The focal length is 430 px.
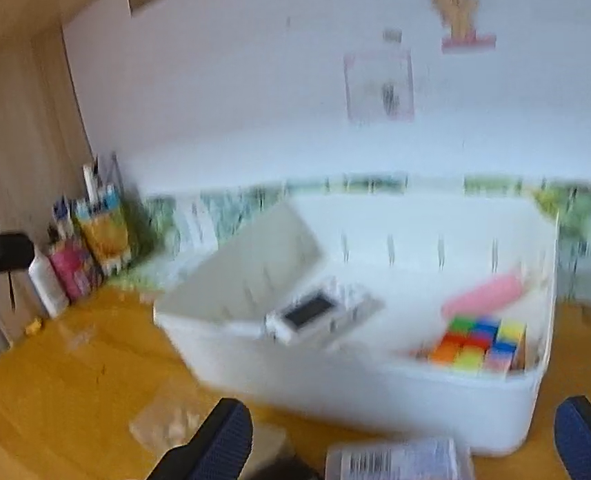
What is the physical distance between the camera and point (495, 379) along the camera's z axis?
18.6 cm

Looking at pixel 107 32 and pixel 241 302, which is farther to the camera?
pixel 107 32

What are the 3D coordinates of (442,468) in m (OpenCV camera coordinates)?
(0.076, 0.127, 0.200)

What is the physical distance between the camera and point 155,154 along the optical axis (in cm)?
60.3

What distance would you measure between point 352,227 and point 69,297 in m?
0.478

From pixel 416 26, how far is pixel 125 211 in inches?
21.94

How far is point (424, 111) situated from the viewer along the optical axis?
379mm

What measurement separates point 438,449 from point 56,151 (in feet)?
2.308

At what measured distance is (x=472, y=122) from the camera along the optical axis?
35.8 cm

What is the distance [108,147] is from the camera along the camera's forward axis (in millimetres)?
661

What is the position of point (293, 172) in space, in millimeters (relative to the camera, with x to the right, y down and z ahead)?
(-4, -78, 491)

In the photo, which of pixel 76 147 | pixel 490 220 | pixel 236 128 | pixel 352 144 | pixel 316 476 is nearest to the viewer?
pixel 316 476

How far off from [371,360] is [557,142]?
0.263 meters

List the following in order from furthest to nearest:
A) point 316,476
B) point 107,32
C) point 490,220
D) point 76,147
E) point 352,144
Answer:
point 76,147 → point 107,32 → point 352,144 → point 490,220 → point 316,476

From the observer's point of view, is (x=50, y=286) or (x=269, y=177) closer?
(x=269, y=177)

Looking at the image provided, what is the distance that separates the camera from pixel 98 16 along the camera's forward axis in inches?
21.43

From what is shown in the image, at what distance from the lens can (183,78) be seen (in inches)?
20.22

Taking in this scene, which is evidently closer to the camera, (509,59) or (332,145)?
(509,59)

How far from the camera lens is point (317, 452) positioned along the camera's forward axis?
0.895ft

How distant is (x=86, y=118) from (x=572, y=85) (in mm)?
709

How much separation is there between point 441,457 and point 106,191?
60.7cm

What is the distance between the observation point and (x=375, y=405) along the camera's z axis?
25.1cm

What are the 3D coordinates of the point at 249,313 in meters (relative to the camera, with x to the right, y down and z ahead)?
(-0.049, 0.076, 0.442)
